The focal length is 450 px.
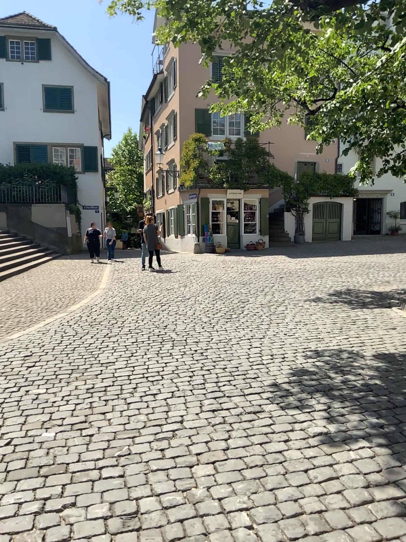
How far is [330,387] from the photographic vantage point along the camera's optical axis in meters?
4.06

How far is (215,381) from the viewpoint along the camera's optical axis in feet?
14.1

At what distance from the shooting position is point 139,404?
3.88 meters

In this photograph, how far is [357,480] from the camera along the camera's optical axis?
8.91 feet

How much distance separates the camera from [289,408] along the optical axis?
3709mm

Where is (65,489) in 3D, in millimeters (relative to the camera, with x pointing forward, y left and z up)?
(2684, 825, -1309)

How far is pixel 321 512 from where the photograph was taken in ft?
7.97

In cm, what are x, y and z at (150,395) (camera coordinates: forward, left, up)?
(405, 48, -114)

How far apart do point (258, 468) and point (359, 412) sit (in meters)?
1.17

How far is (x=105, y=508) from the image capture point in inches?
98.6

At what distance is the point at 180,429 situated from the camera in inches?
134

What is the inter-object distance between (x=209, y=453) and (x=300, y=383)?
4.69 feet

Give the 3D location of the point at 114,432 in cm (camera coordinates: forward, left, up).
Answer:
(340, 68, -123)

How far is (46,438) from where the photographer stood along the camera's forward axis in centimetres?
331
